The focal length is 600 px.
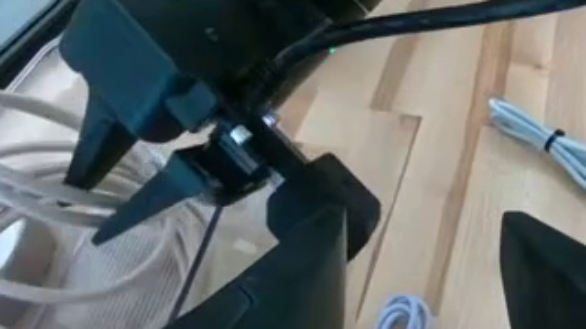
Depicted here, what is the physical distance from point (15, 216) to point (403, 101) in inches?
11.29

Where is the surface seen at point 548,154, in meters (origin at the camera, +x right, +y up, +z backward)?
(0.185, 0.007, -0.411)

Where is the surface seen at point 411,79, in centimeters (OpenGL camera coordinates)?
(9.9, 7.2, -48.7)

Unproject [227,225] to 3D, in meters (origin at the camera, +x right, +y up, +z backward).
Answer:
(-0.043, -0.042, -0.423)

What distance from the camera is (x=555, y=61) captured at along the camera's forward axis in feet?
1.557

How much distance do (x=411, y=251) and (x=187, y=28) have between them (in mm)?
229

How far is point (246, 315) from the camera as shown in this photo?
69mm

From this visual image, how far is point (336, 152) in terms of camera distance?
1.468 feet

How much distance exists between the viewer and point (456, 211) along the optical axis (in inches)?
15.53

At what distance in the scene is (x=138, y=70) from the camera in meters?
0.210

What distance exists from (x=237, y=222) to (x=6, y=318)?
0.494 feet

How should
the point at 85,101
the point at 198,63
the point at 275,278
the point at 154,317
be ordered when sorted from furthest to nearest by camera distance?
the point at 85,101 → the point at 154,317 → the point at 198,63 → the point at 275,278

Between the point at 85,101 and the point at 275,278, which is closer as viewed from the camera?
the point at 275,278

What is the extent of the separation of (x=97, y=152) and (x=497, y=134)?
293 millimetres

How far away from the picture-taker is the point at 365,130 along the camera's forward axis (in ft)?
1.498

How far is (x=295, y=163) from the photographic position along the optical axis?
23.1 centimetres

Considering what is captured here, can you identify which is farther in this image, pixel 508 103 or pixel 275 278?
pixel 508 103

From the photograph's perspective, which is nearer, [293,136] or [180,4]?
[180,4]

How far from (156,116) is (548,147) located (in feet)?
0.965

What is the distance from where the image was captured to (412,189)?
414 millimetres

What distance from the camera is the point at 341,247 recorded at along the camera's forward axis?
0.095 meters

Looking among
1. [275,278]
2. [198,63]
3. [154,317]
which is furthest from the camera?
[154,317]
